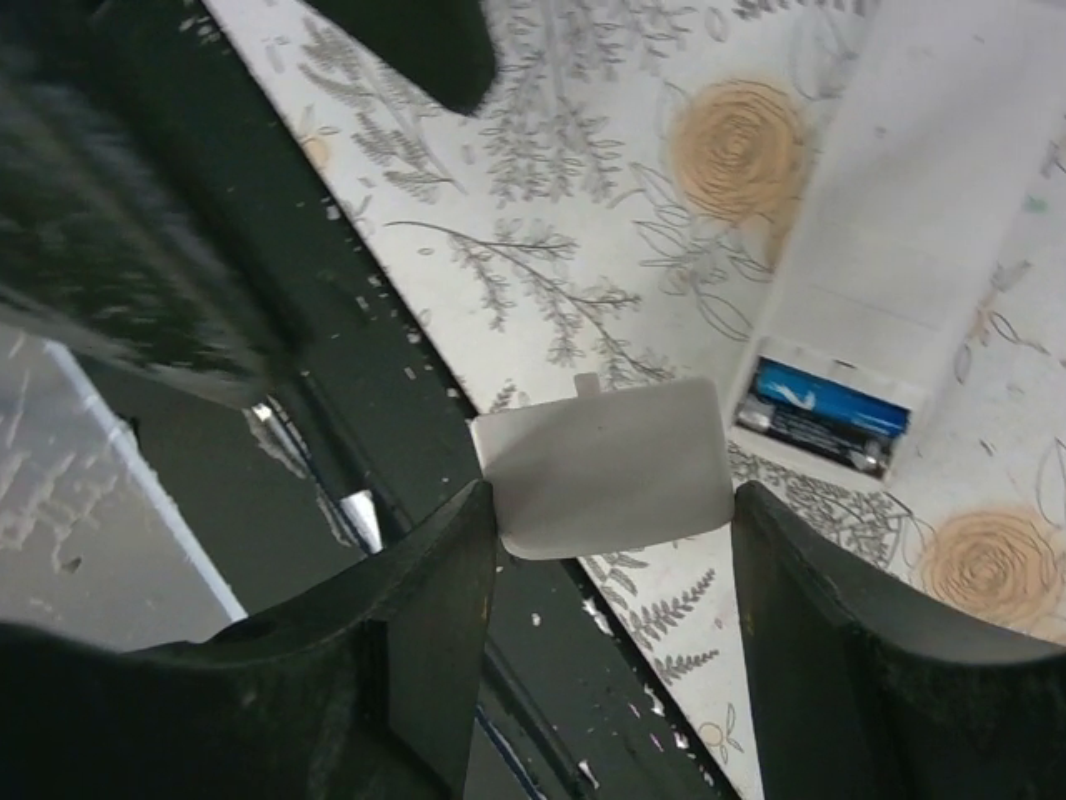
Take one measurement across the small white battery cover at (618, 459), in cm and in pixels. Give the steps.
Real size ≈ 4.7 cm
Edges: (490, 483), (725, 440)
Size in pixels = √((725 - 490)² + (483 - 440)²) = 239 px
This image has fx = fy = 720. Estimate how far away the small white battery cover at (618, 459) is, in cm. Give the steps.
Depth = focal length · real size / size in pixels = 720 · 4.7 / 239 = 14.2 cm
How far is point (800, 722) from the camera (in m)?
0.086
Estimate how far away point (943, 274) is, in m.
0.188
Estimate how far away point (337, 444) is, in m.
0.253
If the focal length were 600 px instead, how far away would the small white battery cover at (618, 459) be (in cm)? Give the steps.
Depth = focal length · real size / size in pixels = 600 · 4.7 / 239 = 11.8 cm
